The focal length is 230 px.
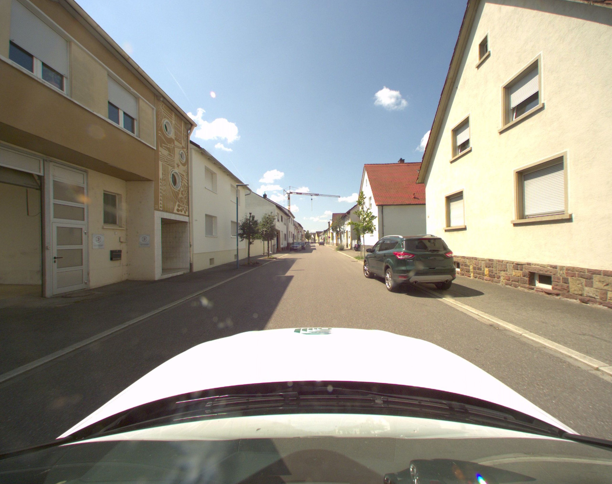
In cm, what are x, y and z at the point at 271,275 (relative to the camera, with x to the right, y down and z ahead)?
(-158, 156, 1086)

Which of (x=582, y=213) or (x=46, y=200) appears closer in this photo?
(x=582, y=213)

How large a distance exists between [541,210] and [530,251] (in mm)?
1099

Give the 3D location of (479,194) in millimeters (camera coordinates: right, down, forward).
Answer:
(6066, -1632, 7956)

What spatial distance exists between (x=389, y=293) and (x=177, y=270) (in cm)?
949

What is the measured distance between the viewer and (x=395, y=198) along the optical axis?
2166 cm

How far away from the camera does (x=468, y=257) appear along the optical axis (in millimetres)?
8638

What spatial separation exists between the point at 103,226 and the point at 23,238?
2.46m

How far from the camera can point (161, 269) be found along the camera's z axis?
9.66 m

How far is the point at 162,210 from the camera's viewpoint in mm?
9834

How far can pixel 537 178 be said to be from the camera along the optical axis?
19.7 feet

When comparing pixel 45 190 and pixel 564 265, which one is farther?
pixel 45 190

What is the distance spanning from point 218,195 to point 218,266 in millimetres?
4591

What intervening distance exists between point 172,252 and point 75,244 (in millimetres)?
4277

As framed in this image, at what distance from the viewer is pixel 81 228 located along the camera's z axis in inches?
298

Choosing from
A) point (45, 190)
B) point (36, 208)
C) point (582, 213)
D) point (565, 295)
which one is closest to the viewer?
point (582, 213)

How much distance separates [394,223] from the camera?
21399 mm

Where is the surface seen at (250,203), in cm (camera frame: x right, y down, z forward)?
(-778, -539, 3288)

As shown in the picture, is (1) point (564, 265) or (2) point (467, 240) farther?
(2) point (467, 240)

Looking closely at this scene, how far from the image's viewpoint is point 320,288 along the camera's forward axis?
7512mm

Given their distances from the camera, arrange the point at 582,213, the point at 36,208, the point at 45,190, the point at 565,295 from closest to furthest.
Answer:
the point at 582,213 < the point at 565,295 < the point at 45,190 < the point at 36,208

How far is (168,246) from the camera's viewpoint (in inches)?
463

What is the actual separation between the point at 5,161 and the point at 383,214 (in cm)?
2143
